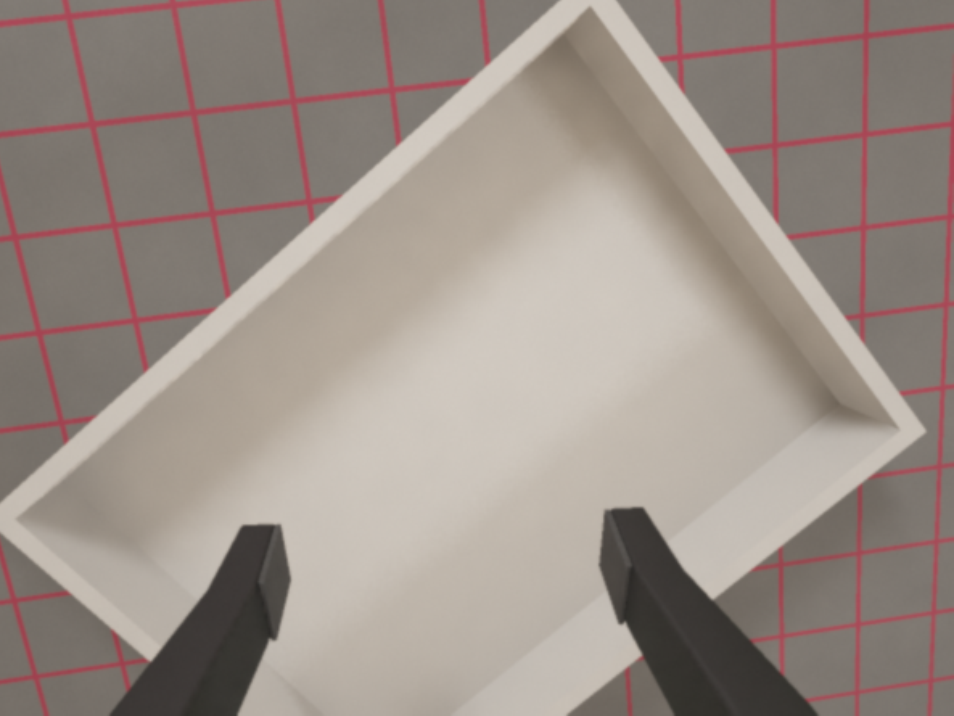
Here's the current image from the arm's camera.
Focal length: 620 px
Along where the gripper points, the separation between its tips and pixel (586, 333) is 76 mm.
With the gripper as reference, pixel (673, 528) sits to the right.
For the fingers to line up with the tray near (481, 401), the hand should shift 14 mm right.
